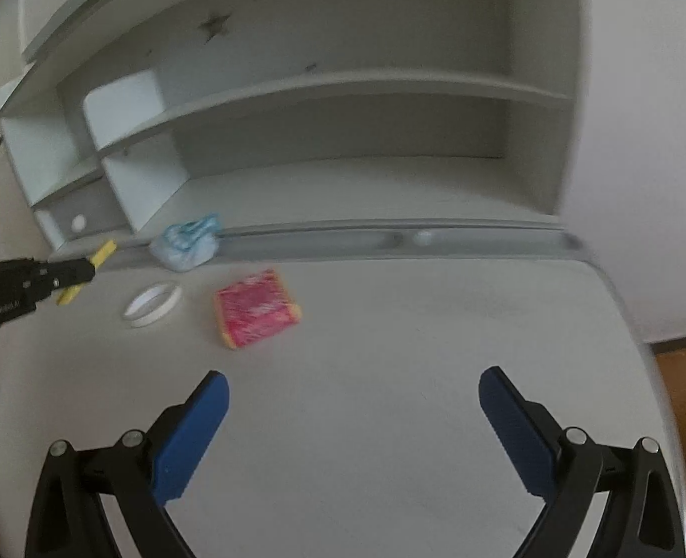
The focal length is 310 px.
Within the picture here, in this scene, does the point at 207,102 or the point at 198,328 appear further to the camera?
the point at 207,102

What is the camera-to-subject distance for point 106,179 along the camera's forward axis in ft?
0.89

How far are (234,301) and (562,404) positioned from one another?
0.21 m

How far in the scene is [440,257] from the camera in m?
0.23

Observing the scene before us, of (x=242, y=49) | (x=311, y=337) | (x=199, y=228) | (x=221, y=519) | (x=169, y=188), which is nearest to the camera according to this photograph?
(x=221, y=519)

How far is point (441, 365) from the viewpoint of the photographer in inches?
6.48

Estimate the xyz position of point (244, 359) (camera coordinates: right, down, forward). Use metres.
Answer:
(-0.062, 0.050, 0.183)

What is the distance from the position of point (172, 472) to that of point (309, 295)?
16.2 centimetres

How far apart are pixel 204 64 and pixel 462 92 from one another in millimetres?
325

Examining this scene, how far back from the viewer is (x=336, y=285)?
221 mm

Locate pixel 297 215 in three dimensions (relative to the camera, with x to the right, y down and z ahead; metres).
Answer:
(-0.045, -0.063, 0.298)

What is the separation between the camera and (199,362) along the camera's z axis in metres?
0.18

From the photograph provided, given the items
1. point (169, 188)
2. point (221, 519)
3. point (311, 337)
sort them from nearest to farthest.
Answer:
1. point (221, 519)
2. point (311, 337)
3. point (169, 188)

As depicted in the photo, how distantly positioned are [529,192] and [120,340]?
1.421 ft

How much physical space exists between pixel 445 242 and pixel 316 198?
0.14 meters

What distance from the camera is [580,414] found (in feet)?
0.41

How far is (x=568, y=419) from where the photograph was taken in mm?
124

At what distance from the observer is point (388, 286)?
215mm

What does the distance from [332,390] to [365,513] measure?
0.232 ft

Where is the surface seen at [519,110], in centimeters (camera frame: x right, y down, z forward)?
(21.3, -20.8, 29.1)

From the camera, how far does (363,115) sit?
0.35m

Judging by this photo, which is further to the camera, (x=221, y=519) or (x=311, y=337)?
(x=311, y=337)
